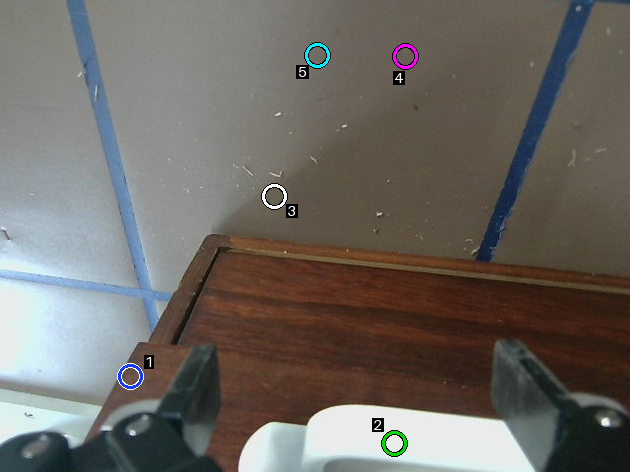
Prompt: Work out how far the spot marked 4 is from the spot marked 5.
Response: 4.3 centimeters

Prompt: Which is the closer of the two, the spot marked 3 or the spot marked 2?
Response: the spot marked 2

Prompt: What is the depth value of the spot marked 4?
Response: 22.5 centimeters

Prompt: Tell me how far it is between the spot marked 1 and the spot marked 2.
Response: 12.9 centimeters

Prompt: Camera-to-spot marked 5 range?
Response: 23.0 centimeters

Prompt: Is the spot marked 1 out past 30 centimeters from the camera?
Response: no

